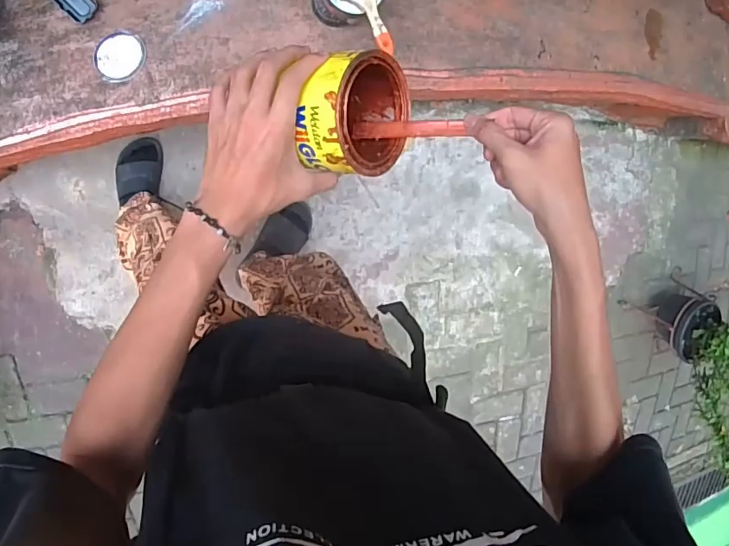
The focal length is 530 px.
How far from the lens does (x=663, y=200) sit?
1.766m

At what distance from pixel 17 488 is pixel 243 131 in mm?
310

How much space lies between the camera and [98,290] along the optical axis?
50.20 inches

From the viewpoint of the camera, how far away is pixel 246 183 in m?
0.414

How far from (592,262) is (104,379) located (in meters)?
0.378

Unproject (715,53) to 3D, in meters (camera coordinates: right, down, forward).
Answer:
(1.020, -0.670, 1.197)

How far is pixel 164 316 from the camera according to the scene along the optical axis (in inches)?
15.04

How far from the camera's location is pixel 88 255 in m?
1.255

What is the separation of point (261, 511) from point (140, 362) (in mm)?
166

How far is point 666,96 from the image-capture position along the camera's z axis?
46.31 inches

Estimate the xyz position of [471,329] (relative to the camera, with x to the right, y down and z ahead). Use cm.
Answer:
(33.4, 17.4, 163.4)

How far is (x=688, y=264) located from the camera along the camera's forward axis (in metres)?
1.868

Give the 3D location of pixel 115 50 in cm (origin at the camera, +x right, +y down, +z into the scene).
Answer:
(-44.1, -42.2, 83.3)

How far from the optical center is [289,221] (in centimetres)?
135.0

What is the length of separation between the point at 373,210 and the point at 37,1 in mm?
1010

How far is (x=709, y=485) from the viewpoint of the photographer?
104.19 inches
